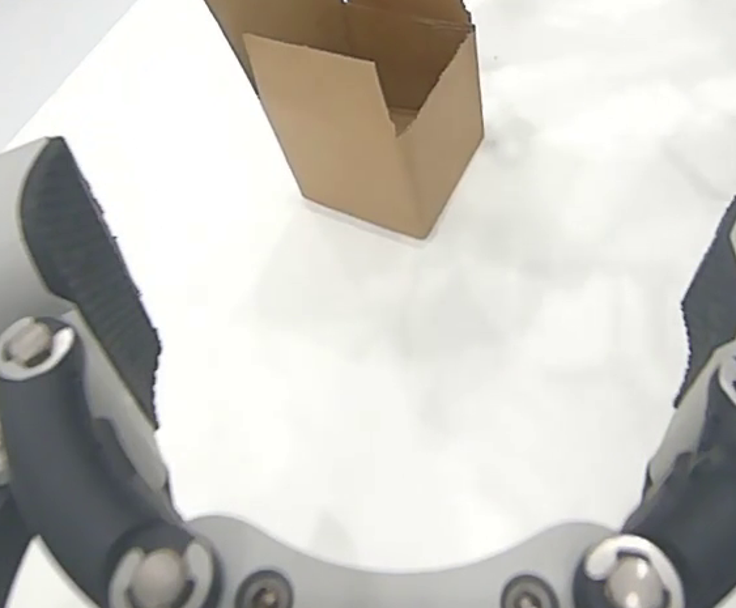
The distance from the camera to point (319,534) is 282 millimetres.
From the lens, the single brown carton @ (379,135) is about 276 millimetres away.
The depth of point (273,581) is 70 millimetres.
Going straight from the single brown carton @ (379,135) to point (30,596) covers 247 millimetres.
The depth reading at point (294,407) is 310 millimetres.
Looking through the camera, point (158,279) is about 360 millimetres away.
